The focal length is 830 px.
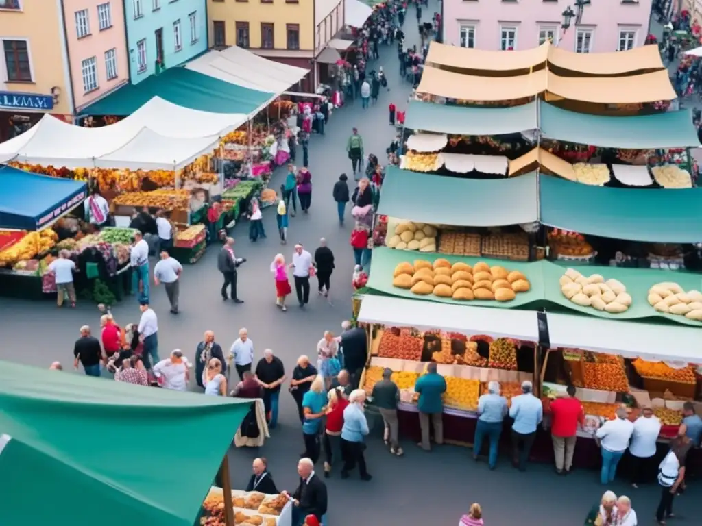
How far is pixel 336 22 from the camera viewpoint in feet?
117

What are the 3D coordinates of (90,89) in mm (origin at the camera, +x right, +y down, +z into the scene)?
(-7394, -4926, 23531)

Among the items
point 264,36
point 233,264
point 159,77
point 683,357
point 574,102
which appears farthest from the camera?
point 264,36

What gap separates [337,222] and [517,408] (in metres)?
10.1

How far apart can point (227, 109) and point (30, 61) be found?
17.4 ft

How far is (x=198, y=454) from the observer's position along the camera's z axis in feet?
23.7

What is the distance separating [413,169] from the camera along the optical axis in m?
18.2

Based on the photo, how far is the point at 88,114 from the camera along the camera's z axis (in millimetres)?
23047

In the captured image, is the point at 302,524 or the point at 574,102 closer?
the point at 302,524

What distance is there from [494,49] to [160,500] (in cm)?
2897

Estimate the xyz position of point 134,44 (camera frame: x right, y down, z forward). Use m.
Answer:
(-6.79, -6.86, 25.98)

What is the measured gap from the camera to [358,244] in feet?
53.4

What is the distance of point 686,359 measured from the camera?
10.5m

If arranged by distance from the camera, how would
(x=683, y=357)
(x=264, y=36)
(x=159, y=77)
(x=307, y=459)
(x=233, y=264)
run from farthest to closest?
(x=264, y=36)
(x=159, y=77)
(x=233, y=264)
(x=683, y=357)
(x=307, y=459)

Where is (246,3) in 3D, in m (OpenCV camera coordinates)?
(-3.88, -9.64, 30.83)

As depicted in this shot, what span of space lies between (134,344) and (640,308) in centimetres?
746

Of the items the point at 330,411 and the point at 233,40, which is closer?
the point at 330,411

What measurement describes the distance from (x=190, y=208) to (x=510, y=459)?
32.9 feet

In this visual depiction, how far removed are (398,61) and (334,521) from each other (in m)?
32.9

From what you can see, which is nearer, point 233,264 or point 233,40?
point 233,264

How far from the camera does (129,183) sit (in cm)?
1977

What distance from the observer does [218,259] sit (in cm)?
1537

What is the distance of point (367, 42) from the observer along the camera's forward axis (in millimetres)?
40219
